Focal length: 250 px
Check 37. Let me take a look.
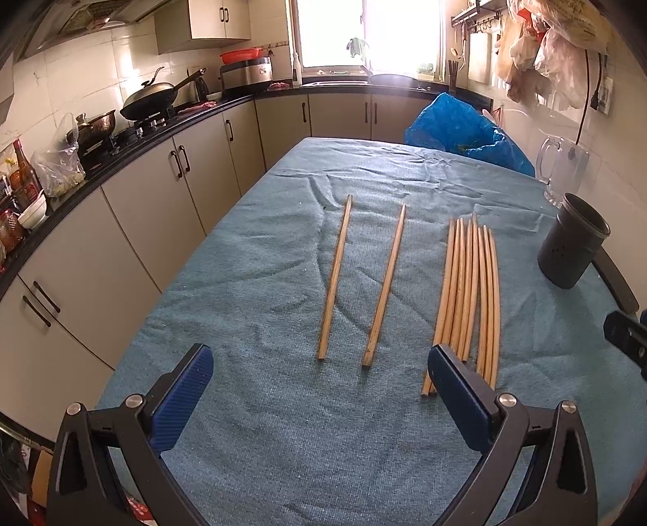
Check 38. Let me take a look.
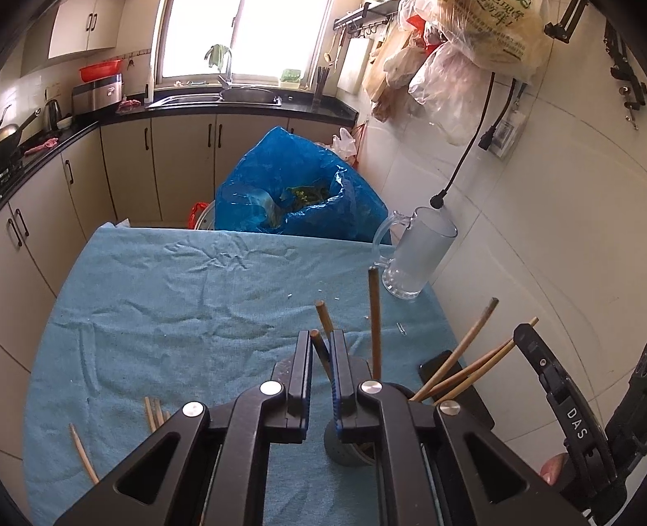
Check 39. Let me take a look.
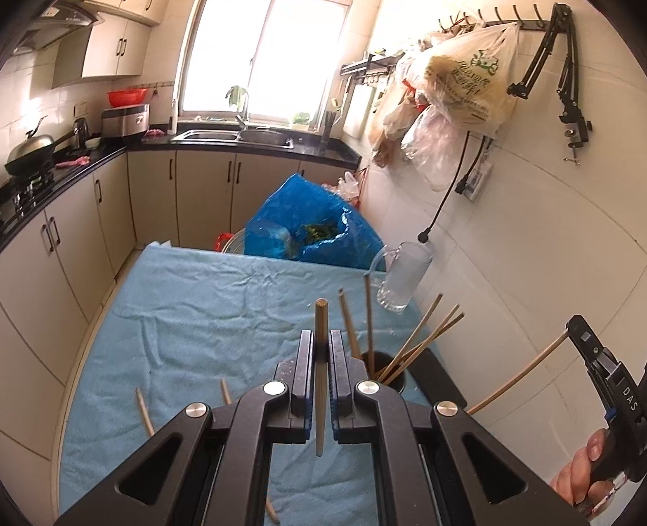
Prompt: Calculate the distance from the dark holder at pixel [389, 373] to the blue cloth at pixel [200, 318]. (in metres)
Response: 0.347

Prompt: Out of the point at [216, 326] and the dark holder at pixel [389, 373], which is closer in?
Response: dark holder at pixel [389, 373]

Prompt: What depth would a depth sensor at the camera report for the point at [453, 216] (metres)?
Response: 0.662

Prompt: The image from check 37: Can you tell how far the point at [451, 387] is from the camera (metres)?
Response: 0.080

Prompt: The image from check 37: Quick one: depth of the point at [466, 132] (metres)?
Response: 0.680

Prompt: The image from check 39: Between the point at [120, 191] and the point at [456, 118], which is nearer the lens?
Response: point at [456, 118]

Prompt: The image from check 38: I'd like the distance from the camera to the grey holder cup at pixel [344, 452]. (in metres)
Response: 0.192

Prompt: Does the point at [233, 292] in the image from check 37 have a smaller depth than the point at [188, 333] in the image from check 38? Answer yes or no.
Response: Yes.

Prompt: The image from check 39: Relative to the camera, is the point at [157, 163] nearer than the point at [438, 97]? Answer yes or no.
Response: No.

